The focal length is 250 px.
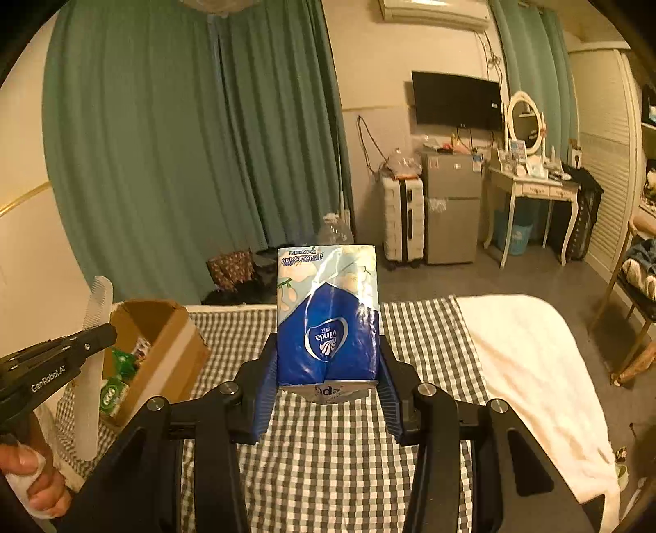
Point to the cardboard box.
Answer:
(164, 328)

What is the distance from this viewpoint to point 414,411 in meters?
0.068

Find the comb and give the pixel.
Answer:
[89, 406]

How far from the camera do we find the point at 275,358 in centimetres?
9.6

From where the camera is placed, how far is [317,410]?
14.73 inches

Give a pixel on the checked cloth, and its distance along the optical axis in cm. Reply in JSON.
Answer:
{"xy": [328, 451], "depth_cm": 30.9}

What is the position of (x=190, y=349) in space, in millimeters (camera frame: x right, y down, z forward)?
(-272, 148, 433)

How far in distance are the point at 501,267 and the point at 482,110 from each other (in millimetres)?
1179

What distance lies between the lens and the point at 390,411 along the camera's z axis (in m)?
0.077

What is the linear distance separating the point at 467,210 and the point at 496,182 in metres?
0.389

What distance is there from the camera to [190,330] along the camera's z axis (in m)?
0.446

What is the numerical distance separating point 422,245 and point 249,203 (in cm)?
142.5

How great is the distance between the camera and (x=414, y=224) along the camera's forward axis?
155.6 cm

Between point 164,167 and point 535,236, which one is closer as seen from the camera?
point 164,167

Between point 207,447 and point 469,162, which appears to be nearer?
point 207,447

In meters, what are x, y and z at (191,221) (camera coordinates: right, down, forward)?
(-0.860, -0.340, 1.408)

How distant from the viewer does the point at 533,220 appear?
5.042 ft

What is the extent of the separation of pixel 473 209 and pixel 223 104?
2030 millimetres

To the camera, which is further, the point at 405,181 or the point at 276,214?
the point at 276,214

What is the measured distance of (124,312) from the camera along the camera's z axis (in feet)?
1.510
